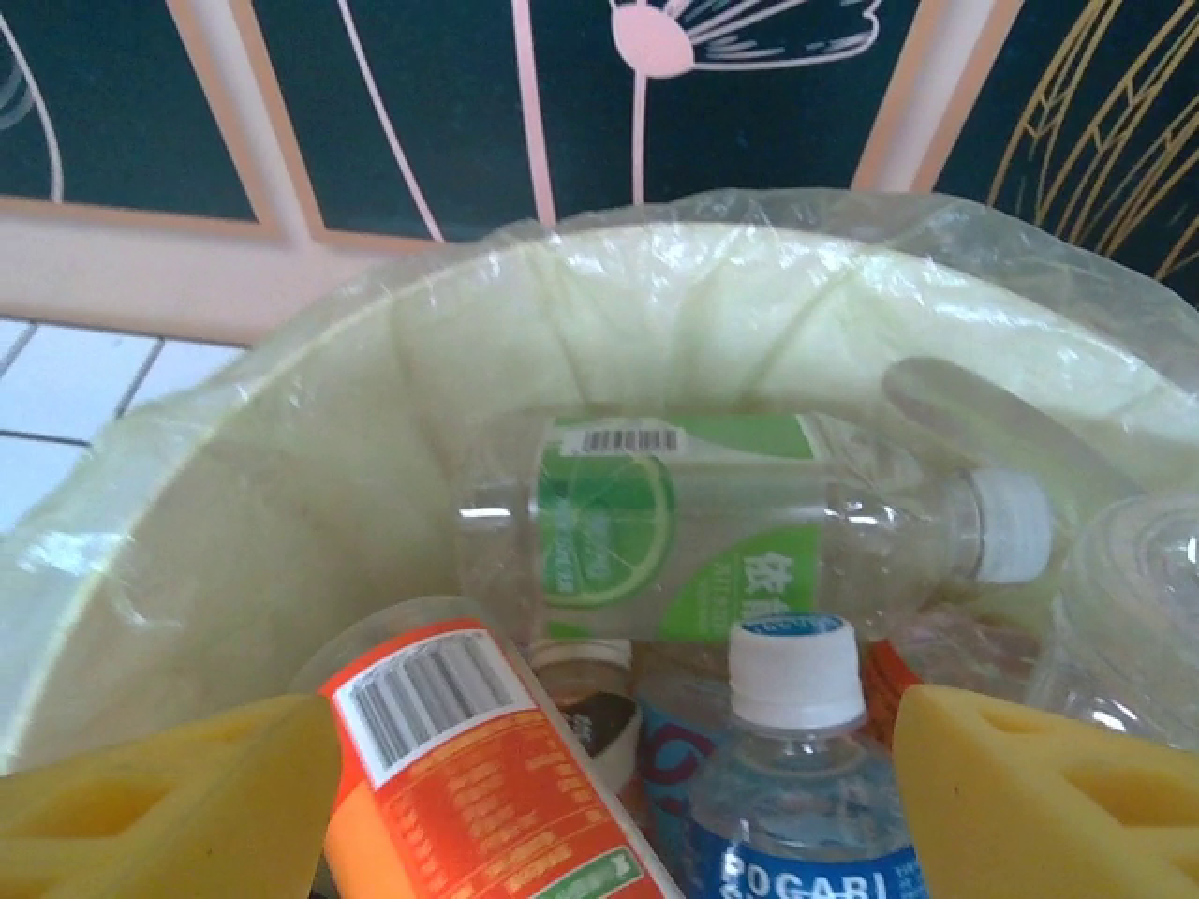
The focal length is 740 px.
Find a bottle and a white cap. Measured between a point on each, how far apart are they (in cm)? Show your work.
Bottle: pixel (797, 813), depth ≈ 16.0 cm
White cap: pixel (793, 663), depth ≈ 17.0 cm
Difference across the image ≈ 3.0 cm
Depth difference = 17.0 − 16.0 = 1.0 cm
Straight-line distance = √(difference across the image² + depth difference²) = √(3.0² + 1.0²) = 3.2 cm
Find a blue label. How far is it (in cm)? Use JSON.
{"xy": [725, 869], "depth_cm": 16.1}
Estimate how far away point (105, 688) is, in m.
0.13
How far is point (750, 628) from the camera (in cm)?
18.0
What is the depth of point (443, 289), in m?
0.19
